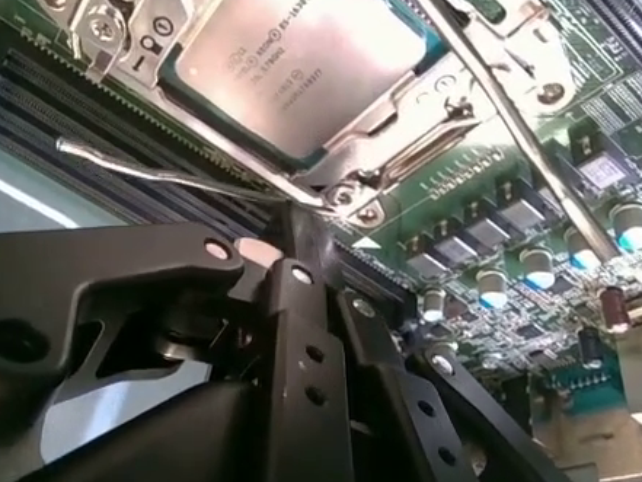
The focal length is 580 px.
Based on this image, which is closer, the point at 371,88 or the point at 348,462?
the point at 348,462

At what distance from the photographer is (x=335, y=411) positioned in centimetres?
8.3

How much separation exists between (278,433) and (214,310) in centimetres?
4.0

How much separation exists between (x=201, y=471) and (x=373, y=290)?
0.122 metres

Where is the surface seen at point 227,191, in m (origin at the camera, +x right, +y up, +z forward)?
(-0.026, 0.014, 0.159)

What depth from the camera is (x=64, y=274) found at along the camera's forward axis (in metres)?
0.081

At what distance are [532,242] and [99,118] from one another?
0.120 meters

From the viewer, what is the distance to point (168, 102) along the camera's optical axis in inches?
5.34

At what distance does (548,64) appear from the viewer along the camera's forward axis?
0.120 m

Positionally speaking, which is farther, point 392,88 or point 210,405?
point 392,88

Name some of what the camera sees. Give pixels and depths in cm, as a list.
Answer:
- thin metal lever (123, 166): 15.6 cm
- cpu (297, 42): 11.7 cm

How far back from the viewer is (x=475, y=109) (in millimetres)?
127

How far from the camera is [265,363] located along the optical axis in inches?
3.60

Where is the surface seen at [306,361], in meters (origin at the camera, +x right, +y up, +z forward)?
(-0.002, -0.019, 0.090)

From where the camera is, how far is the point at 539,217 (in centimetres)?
14.5

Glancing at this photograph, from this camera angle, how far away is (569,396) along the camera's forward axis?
0.210m

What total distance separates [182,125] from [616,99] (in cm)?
9.8

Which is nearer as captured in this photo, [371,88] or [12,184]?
[371,88]
